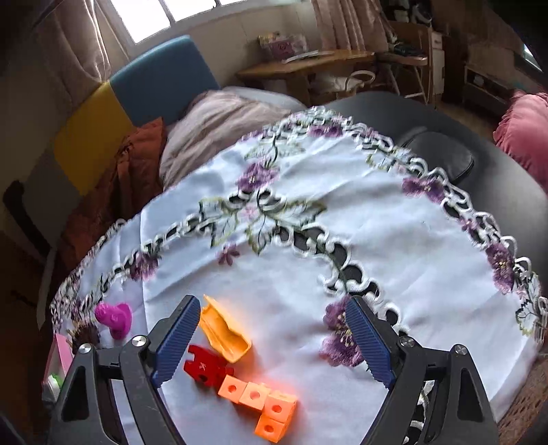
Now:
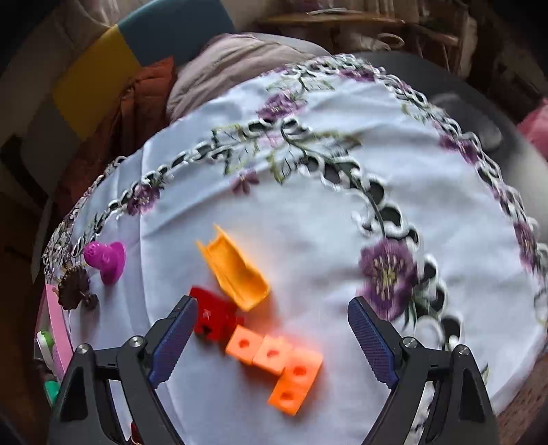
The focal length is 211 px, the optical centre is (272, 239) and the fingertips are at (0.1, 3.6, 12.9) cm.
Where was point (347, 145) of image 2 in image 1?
[315, 211]
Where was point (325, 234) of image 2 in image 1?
[295, 296]
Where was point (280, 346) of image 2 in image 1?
[260, 389]
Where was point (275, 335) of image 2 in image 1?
[257, 382]
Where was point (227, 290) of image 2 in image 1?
[217, 347]
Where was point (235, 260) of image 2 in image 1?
[222, 324]
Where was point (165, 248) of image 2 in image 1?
[166, 311]
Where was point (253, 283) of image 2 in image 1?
[237, 341]
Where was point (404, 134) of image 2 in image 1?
[367, 189]
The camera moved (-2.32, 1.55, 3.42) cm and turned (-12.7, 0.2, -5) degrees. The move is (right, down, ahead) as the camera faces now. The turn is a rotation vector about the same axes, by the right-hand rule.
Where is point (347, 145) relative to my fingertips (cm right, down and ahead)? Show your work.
Same point in image 1: (315, 211)
Lens distortion: too large to triangulate
Depth ~ 18.4 cm
Right of the camera ~ 7.4 cm
Down from the camera ~ -9.2 cm
From the fingertips = (right, down, depth) - fingertips = (7.4, -9.2, 18.4) - (0.1, 3.6, 12.9) = (7.3, -12.8, 5.5) cm
Between the fingers? no
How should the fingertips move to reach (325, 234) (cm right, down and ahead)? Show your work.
Same point in image 1: (295, 296)
Lens distortion: small
Without the rotation = (295, 296) rotated by (12.7, -0.2, 5) degrees = (291, 250)
Disparity in x = 291 - 325 = -34 px
Pixels from centre = 291 - 272 = 19 px
Depth = (focal length * move right - pixels from centre * move ahead) / disparity = (211 * (-2.32) - 19 * 3.42) / (-34) = (-489.52 - 64.98) / (-34) = -554.5 / (-34) = 16.3 cm
Right of the camera = (x - centre x) * depth / focal length = (325 - 272) * 16.3 / 211 = 4.1 cm
Down from the camera = (y - centre y) * depth / focal length = (234 - 239) * 16.3 / 211 = -0.4 cm
From the fingertips = (right, down, depth) - fingertips = (4.1, -0.4, 16.3) - (0.1, 3.6, 12.9) = (4.0, -4.0, 3.4) cm
Between the fingers? no
